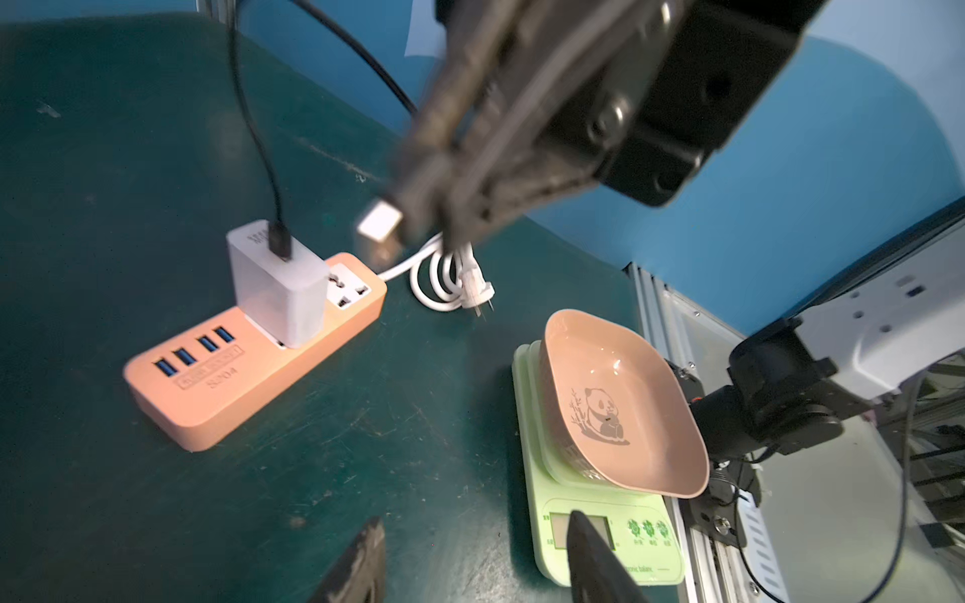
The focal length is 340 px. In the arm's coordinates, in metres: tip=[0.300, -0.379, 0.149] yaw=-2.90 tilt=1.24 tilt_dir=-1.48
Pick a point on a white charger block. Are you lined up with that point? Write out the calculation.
White charger block: at (276, 282)
Going straight down, the gripper lands at: (376, 585)
Error right in the image: about -0.091 m
Error up in the image: about 0.108 m
Image right, in the arm's axes = (cos(yaw), sin(yaw)) = (cos(-2.90), sin(-2.90)) = (-0.971, -0.239)
Image up, in the arm's axes = (-sin(yaw), cos(yaw)) = (0.239, -0.971)
Move = error right * image right + error up * image up = -0.091 * (-0.971, -0.239) + 0.108 * (0.239, -0.971) = (0.114, -0.083) m
New position = tip + move = (0.300, -0.379) + (0.114, -0.083) = (0.414, -0.462) m
Distance to move = sqrt(0.114^2 + (-0.083)^2) = 0.141 m
Lined up (within 0.02 m)? 0.141 >= 0.02, so no
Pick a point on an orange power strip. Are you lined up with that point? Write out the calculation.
Orange power strip: at (251, 366)
Going straight down, the gripper lands at: (376, 585)
Error right in the image: about -0.094 m
Error up in the image: about 0.085 m
Image right, in the arm's axes = (cos(yaw), sin(yaw)) = (cos(-2.90), sin(-2.90)) = (-0.971, -0.239)
Image up, in the arm's axes = (-sin(yaw), cos(yaw)) = (0.239, -0.971)
Move = error right * image right + error up * image up = -0.094 * (-0.971, -0.239) + 0.085 * (0.239, -0.971) = (0.112, -0.060) m
New position = tip + move = (0.300, -0.379) + (0.112, -0.060) = (0.412, -0.439) m
Distance to move = sqrt(0.112^2 + (-0.060)^2) = 0.127 m
Lined up (within 0.02 m)? 0.127 >= 0.02, so no
